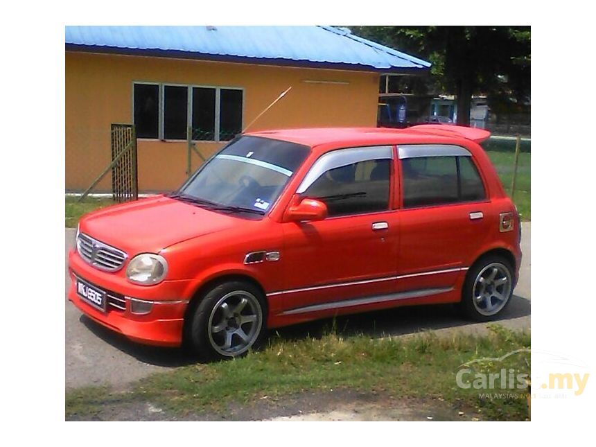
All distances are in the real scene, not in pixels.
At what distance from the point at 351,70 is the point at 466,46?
4561mm

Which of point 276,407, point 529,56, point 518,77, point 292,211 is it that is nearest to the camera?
point 276,407

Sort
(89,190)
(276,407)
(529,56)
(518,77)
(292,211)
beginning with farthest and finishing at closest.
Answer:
(89,190) > (518,77) > (529,56) > (292,211) > (276,407)

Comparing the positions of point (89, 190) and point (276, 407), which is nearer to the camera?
point (276, 407)

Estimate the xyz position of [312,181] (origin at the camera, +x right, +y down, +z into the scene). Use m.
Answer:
(0.12, -0.33, 5.48)

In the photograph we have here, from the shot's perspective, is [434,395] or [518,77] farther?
[518,77]

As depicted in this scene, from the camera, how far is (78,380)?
187 inches

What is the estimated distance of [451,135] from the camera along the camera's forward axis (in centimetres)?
638

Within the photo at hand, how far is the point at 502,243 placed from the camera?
6254mm

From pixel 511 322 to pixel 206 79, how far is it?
8370 mm

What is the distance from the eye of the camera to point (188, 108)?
13.1 metres

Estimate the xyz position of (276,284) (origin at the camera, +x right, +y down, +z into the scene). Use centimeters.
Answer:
(-16, 46, 519)

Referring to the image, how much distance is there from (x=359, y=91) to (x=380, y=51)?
0.90 meters

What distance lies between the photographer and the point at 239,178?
227 inches

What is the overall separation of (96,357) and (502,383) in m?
2.88

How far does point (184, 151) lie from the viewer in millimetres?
12516

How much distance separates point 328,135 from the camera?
5.93 meters

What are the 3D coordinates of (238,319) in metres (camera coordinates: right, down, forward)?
(-0.44, 0.70, 5.07)

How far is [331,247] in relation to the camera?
17.6 ft

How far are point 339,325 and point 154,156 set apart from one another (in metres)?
7.32

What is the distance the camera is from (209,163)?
20.4ft

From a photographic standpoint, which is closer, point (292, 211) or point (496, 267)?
point (292, 211)

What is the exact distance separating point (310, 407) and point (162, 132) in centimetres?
929
